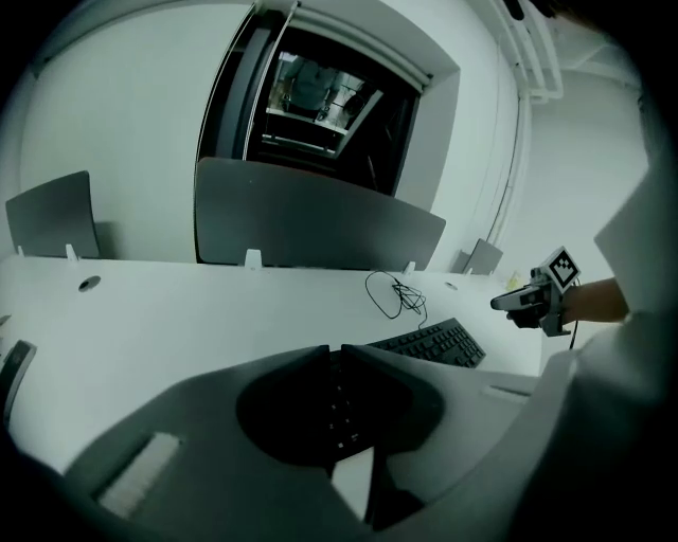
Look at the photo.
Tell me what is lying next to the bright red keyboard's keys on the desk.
The keyboard is black, not red; a tangled black cable lies beside it.

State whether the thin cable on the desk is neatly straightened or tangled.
Loosely tangled.

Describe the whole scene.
A wide-angle view looks across a white desk with dark divider panels along its far edge, a pale wall and a dark window behind them. A black item with a cable lies on the desk, and the gripper fills the bottom of the view. On the right, an arm reaches in with a dark hand-worn device carrying a black-and-white square marker.

is the keyboard seen at (428,342) nearer to camera compared to the point at (367,235)
Yes

